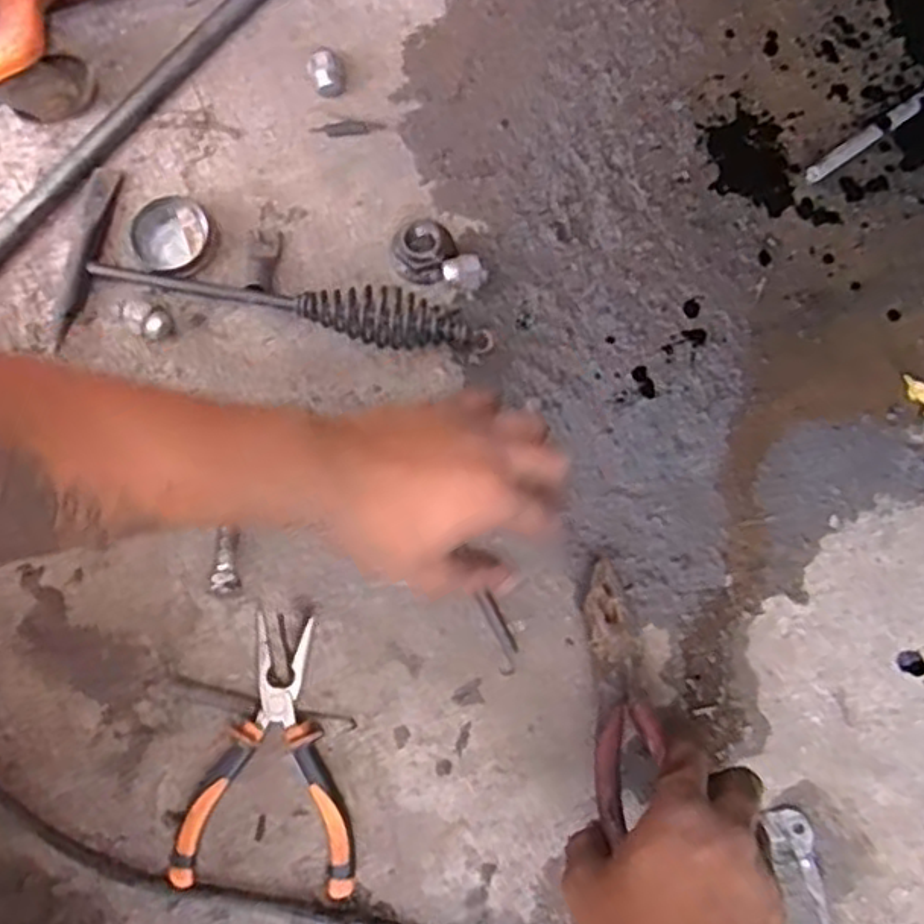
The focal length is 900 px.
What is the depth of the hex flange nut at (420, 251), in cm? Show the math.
Opposite edges: (424, 217), (424, 285)
Actual span parallel to the image plane ≈ 4.2 cm
Span in pixels = 285 - 217 = 68 px
Distance from the camera = focal length * actual span / span in pixels = 900 * 4.2 / 68 = 55.6 cm
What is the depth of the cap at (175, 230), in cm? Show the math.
Opposite edges: (129, 235), (212, 235)
Actual span parallel to the image plane ≈ 5.1 cm
Span in pixels = 212 - 129 = 83 px
Distance from the camera = focal length * actual span / span in pixels = 900 * 5.1 / 83 = 55.3 cm
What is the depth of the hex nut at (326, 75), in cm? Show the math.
Opposite edges: (326, 48), (326, 97)
Actual span parallel to the image plane ≈ 3.2 cm
Span in pixels = 97 - 48 = 49 px
Distance from the camera = focal length * actual span / span in pixels = 900 * 3.2 / 49 = 58.8 cm
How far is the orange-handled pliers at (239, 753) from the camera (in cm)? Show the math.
Opposite edges: (310, 609), (178, 889)
Actual span parallel to the image plane ≈ 16.8 cm
Span in pixels = sqrt((310 - 178)^2 + (889 - 609)^2) = 310 px
Distance from the camera = focal length * actual span / span in pixels = 900 * 16.8 / 310 = 48.8 cm
